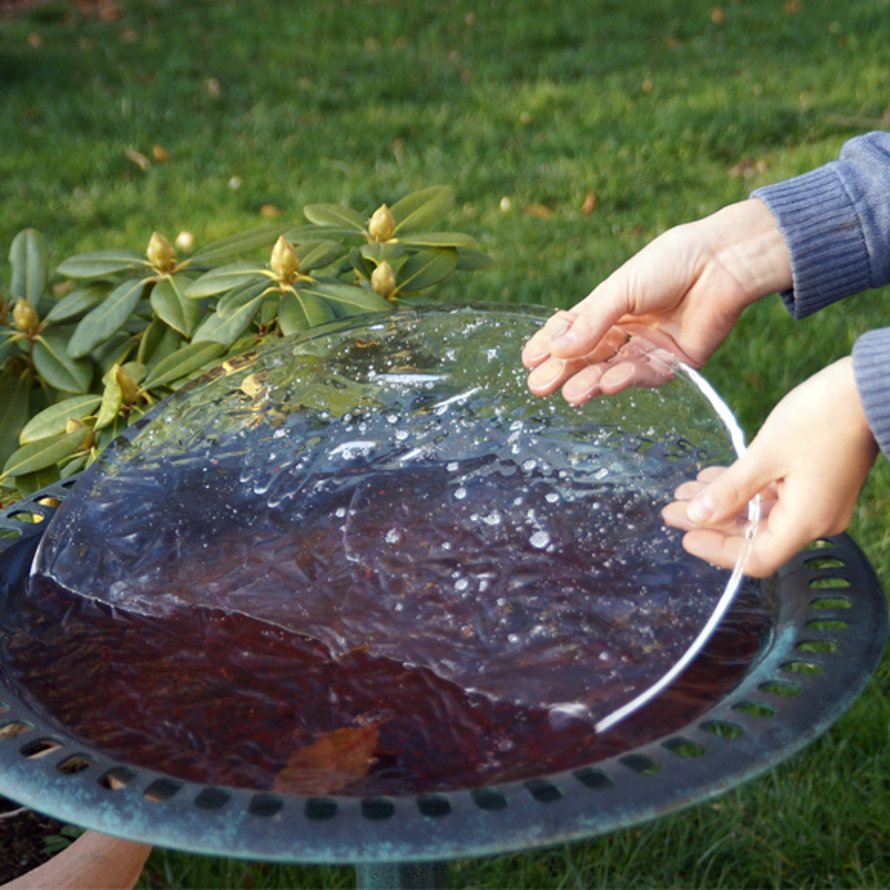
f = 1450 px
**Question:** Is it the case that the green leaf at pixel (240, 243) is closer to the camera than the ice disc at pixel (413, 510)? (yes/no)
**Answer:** No.

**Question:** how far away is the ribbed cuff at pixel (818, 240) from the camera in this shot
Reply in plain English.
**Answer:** The camera sees the ribbed cuff at pixel (818, 240) at a depth of 90.4 centimeters.

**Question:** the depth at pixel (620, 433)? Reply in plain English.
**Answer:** The range from the camera to pixel (620, 433) is 81.0 centimeters.

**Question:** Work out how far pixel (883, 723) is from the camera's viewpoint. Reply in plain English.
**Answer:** Seen from the camera, pixel (883, 723) lies at a depth of 114.1 centimeters.

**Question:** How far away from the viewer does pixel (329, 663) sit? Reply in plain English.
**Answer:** In this image, the depth of pixel (329, 663) is roughly 70.6 centimeters.

